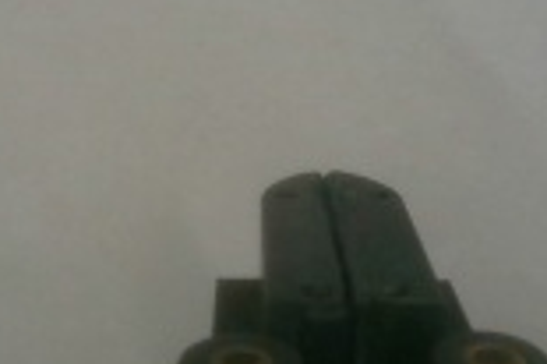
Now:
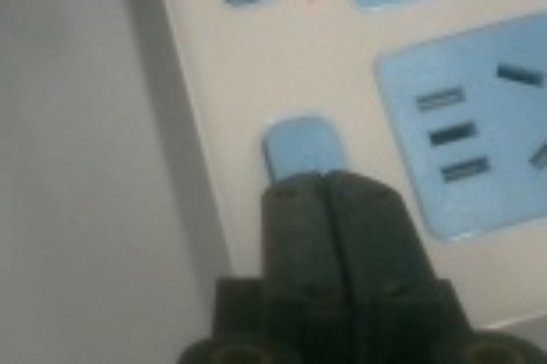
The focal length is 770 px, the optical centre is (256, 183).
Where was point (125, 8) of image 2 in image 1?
out of view
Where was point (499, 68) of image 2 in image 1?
out of view
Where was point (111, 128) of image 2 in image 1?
out of view
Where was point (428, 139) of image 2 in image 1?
out of view
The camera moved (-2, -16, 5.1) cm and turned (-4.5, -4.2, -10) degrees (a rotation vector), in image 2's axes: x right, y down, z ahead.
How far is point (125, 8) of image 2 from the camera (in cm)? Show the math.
Same point in image 1: out of view, so can't triangulate
Depth ≈ 17.0 cm
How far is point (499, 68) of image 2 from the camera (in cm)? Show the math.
Same point in image 1: out of view, so can't triangulate
Depth ≈ 13.2 cm
